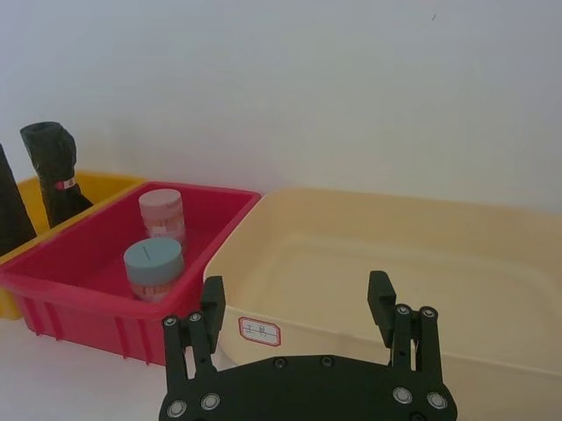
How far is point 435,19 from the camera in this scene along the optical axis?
356 millimetres

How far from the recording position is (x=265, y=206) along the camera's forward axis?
0.435 metres

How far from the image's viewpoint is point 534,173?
39.5 cm

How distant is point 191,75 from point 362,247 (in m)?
0.319

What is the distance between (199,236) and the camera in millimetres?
489

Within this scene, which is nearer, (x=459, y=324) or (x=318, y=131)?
(x=459, y=324)

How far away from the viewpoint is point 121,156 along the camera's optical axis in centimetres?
52.7

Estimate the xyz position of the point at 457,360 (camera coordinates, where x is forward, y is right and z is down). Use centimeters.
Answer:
(19.9, 10.1, 8.7)

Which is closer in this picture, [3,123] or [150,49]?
[150,49]

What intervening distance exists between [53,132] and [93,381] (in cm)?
28.8

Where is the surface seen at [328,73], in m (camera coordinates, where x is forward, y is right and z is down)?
(0.404, 0.054, -0.162)

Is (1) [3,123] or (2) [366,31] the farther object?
(1) [3,123]

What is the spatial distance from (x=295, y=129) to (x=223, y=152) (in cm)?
10.9

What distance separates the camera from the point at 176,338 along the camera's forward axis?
139 mm

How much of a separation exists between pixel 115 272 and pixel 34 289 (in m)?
0.127

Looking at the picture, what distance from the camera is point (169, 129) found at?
1.604 feet

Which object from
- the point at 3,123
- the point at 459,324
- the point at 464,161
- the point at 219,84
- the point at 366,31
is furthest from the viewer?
the point at 3,123

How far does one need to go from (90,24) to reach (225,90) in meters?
0.202

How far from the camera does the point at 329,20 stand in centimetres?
38.0

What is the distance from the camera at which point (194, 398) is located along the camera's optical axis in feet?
0.338

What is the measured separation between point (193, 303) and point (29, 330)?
17.7cm

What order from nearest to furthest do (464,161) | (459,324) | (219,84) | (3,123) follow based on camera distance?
(459,324) → (464,161) → (219,84) → (3,123)

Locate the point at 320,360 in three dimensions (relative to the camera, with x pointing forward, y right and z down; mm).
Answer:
(115, 13, 51)
